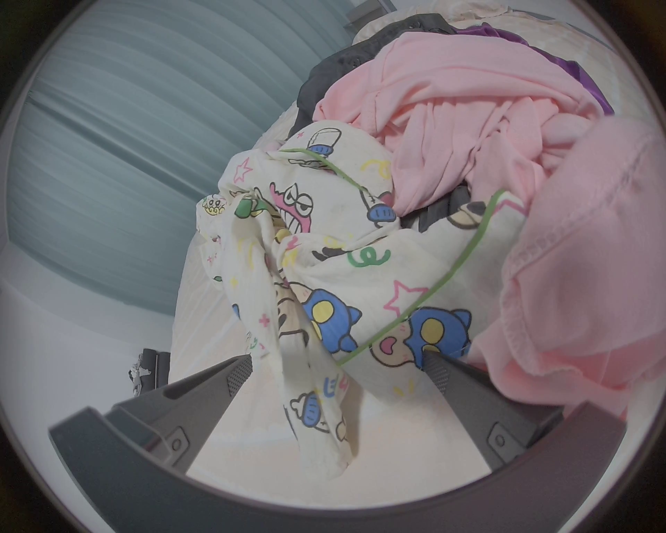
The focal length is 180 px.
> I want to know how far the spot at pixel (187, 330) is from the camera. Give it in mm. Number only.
404
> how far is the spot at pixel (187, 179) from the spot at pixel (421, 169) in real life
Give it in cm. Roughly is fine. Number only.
147
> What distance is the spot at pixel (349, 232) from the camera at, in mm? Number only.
99
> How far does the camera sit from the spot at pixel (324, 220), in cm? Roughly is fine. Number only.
11
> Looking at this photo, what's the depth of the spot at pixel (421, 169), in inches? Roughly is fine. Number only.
3
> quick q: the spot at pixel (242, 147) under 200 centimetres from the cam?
Yes
